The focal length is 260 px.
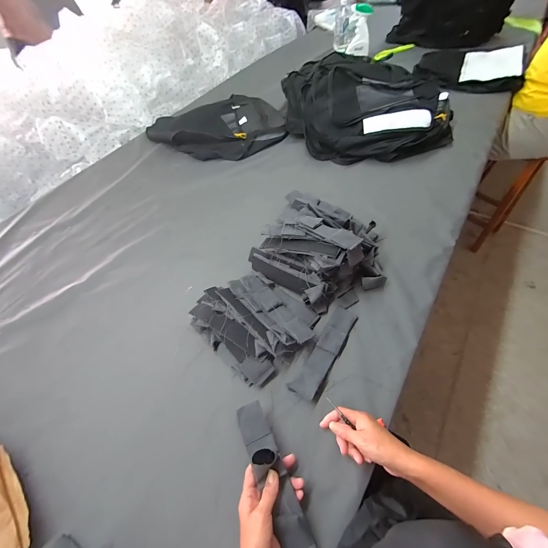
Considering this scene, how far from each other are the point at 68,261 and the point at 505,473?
1687 millimetres

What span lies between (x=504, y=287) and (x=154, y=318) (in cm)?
161.8

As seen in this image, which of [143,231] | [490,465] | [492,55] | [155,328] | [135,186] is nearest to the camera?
[155,328]

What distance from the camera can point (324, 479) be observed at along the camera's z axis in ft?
1.343

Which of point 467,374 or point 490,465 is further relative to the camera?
point 467,374

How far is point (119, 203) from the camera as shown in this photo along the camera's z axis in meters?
0.875

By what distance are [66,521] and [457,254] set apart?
191.3 cm

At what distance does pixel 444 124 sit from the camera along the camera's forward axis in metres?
0.918

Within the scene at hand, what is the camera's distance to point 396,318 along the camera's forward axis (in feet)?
1.817

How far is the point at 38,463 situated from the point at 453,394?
141.4 centimetres

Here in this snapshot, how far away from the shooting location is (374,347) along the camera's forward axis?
20.71 inches

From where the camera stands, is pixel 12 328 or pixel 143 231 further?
pixel 143 231

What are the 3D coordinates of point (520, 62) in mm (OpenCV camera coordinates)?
(1155, -991, 1233)

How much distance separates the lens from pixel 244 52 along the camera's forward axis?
161.0 cm

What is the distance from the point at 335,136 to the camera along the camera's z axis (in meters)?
0.887

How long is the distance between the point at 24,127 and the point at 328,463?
2078 mm

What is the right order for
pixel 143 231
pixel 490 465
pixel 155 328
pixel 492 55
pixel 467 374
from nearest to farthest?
1. pixel 155 328
2. pixel 143 231
3. pixel 490 465
4. pixel 467 374
5. pixel 492 55

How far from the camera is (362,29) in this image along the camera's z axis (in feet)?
4.090

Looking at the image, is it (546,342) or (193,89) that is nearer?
(546,342)

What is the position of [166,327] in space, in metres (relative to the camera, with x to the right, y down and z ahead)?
(-0.241, 0.120, 0.588)

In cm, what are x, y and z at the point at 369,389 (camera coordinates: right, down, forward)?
(17.4, 21.2, 48.0)

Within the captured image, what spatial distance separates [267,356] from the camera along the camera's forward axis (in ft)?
1.663

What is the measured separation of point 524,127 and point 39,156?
2.289 m
